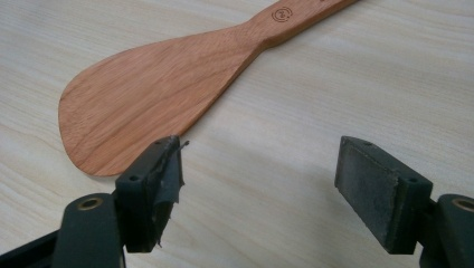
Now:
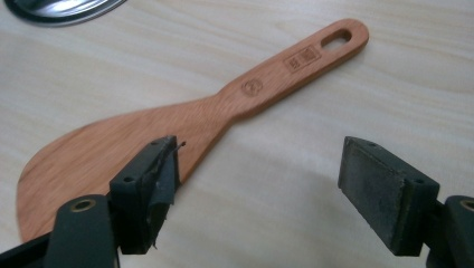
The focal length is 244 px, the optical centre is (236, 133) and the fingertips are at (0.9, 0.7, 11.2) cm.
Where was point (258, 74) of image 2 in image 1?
[289, 2]
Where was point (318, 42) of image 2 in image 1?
out of view
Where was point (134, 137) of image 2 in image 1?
[168, 61]
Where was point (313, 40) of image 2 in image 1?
out of view
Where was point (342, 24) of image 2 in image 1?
out of view
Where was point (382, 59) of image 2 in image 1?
out of view
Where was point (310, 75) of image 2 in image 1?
[338, 3]
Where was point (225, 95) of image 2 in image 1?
[256, 22]
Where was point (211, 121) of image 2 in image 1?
[243, 44]
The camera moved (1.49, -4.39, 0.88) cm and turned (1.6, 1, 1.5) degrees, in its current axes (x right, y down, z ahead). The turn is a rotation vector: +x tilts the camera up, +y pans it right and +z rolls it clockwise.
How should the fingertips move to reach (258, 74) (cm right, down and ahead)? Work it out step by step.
In image 1: (289, 2)
Lens distortion: small
Without the rotation = (289, 2) rotated by (-1.6, -1, -1.5) degrees = (281, 10)
Disparity in y = 10 − 74 = -64 px
Pixels from centre = 10 − 133 = -123 px
Depth = (focal length × move down − pixels from centre × move ahead) / disparity = (244 × (-4.39) − (-123) × 0.88) / (-64) = (-1071.16 − (-108.24)) / (-64) = -962.92 / (-64) = 15.0 cm
Right of the camera = (x − centre x) × depth / focal length = (258 − 236) × 15.0 / 244 = 1.4 cm
Down from the camera = (y − centre y) × depth / focal length = (74 − 133) × 15.0 / 244 = -3.6 cm
Offset = (right, down, depth) − fingertips = (1.4, -3.6, 15.0) − (0.9, 0.7, 11.2) = (0.5, -4.3, 3.8) cm
Between the fingers? no
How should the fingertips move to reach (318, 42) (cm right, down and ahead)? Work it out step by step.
In image 1: out of view, so can't triangulate
Depth ≈ 15.1 cm
Right of the camera = (x − centre x) × depth / focal length = (318 − 236) × 15.1 / 244 = 5.1 cm
Down from the camera = (y − centre y) × depth / focal length = (42 − 133) × 15.1 / 244 = -5.6 cm
Offset = (right, down, depth) − fingertips = (5.1, -5.6, 15.1) − (0.9, 0.7, 11.2) = (4.2, -6.3, 3.9) cm
Between the fingers? no
